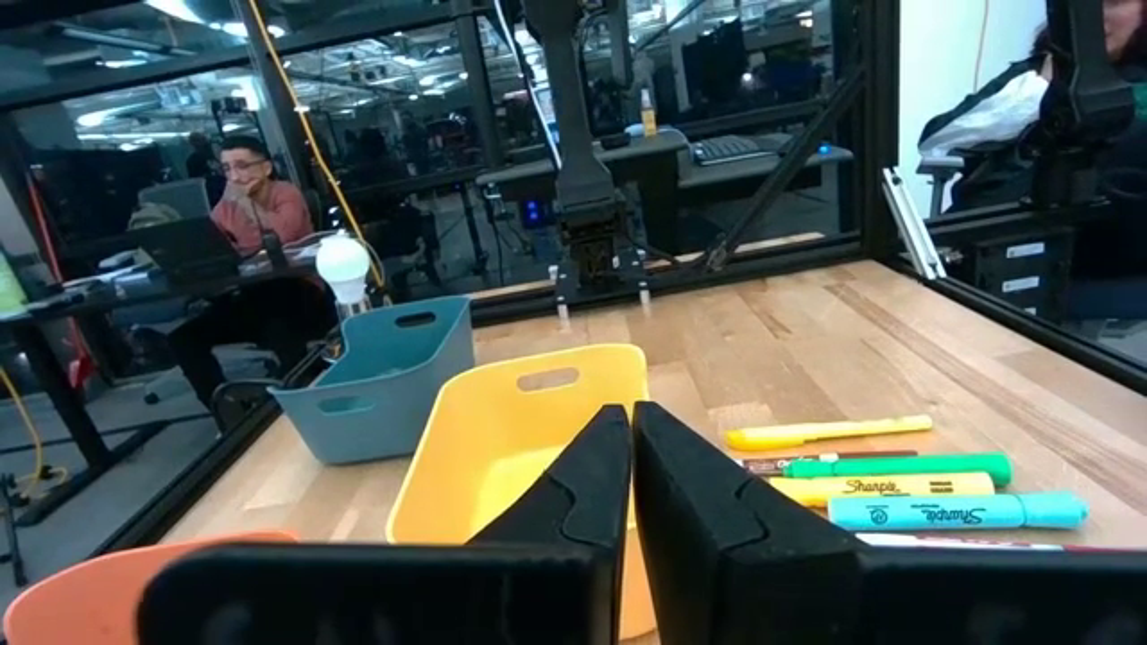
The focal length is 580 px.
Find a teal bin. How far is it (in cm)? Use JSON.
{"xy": [361, 412], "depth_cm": 46.3}
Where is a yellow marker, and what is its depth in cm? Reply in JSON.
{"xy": [771, 438], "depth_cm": 41.1}
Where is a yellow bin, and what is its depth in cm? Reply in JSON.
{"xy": [504, 427], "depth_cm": 44.2}
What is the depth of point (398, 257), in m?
3.55
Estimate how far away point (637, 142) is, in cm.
128.5
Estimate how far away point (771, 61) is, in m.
3.29
